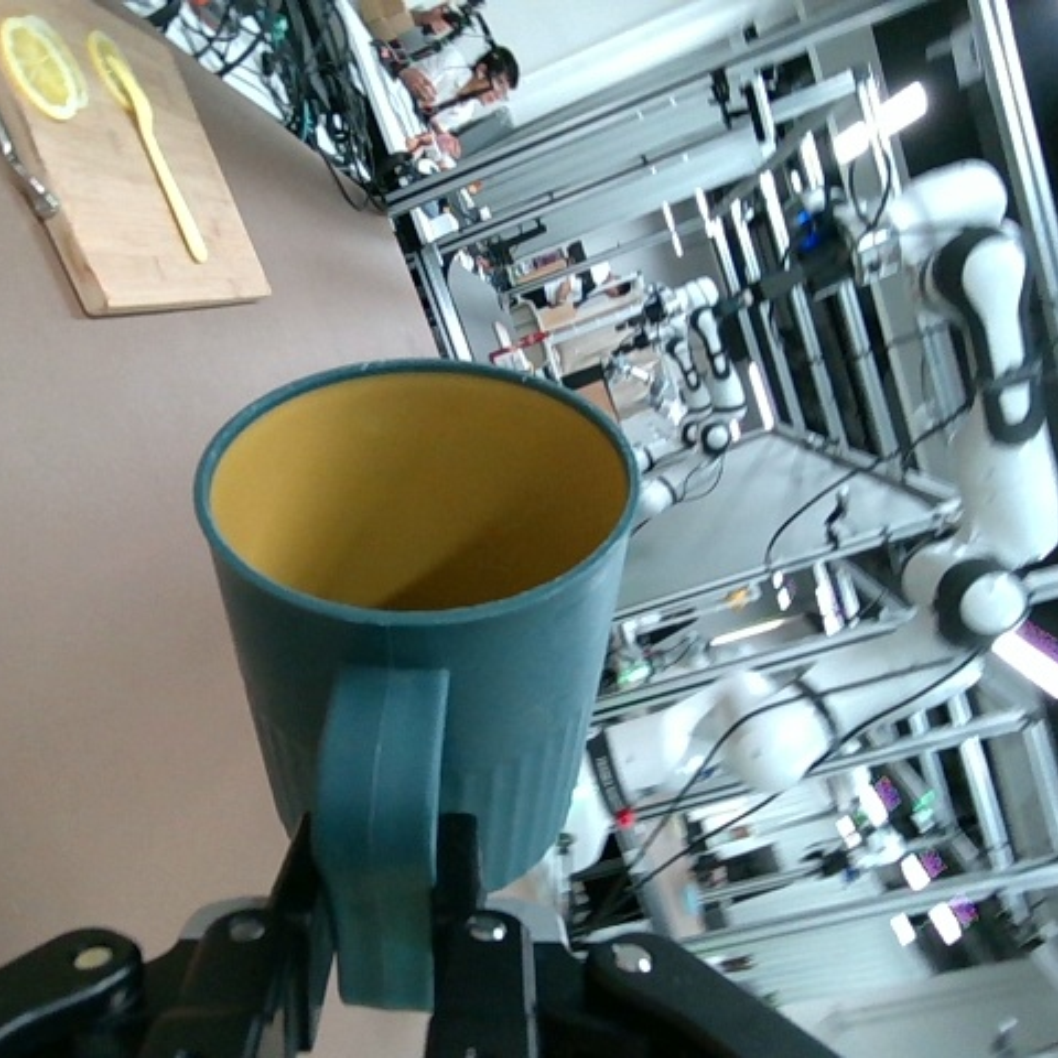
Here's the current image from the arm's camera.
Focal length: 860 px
For the sentence 'the cup is ___ than the handle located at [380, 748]', which word would give a wrong statement, bigger or smaller?
=> Smaller
Taking the top-left corner as the origin, which would have the minimum y pixel coordinate, the cup or the handle?
=> The cup
If the cup rested centered on top of the handle, would it hide the handle from a camera looking straight down?
=> Yes
